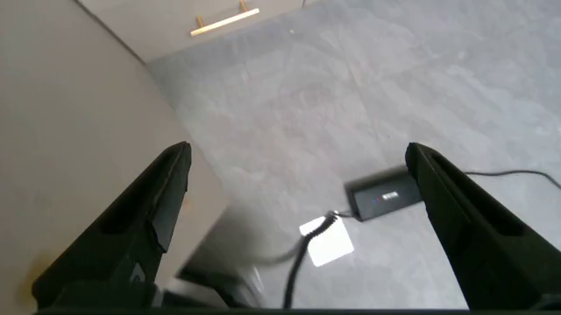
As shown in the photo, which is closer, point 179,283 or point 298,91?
point 179,283

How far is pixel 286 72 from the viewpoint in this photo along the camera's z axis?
83.2 cm

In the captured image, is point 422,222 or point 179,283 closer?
point 179,283

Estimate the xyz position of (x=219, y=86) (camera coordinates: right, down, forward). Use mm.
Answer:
(-167, -199, 812)

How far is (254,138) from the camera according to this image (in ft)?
2.685

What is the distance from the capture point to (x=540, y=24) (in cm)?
89.4

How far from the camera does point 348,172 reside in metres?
0.837

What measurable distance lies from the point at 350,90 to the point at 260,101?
0.867ft

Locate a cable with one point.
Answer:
(321,227)

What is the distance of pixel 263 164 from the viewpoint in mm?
818

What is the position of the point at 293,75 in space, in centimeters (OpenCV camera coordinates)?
(4.1, -23.4, 83.3)

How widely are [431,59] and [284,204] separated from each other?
0.616m

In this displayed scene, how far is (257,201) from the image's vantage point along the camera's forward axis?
818 mm

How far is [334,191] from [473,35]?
2.108 feet

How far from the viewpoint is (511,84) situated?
881 millimetres

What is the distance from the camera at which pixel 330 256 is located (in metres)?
0.825

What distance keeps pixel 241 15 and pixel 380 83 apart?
450mm

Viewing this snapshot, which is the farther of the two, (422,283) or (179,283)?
(422,283)
